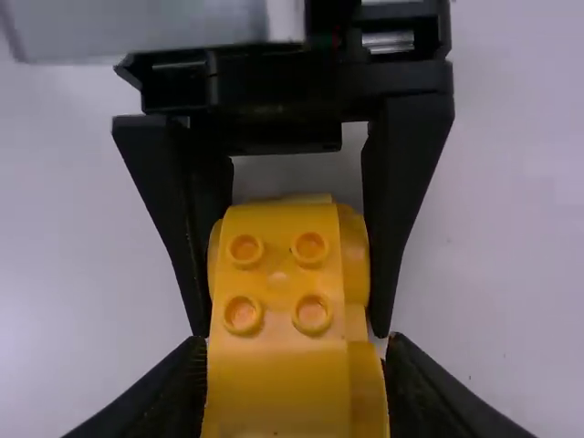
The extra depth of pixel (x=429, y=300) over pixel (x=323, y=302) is 59 mm.
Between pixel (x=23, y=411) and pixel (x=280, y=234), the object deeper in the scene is pixel (x=23, y=411).
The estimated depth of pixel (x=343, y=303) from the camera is 86 mm.
